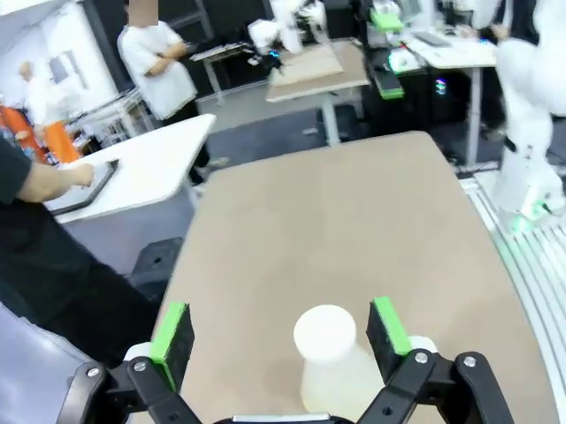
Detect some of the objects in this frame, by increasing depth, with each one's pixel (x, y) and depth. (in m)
white plastic bottle: [340, 378], 0.259 m
gray laptop: [78, 198], 1.041 m
white table: [154, 165], 1.065 m
black plastic chair: [154, 268], 1.335 m
white table: [474, 55], 1.400 m
white table: [353, 75], 1.512 m
gray laptop: [433, 41], 1.659 m
white table: [219, 53], 3.817 m

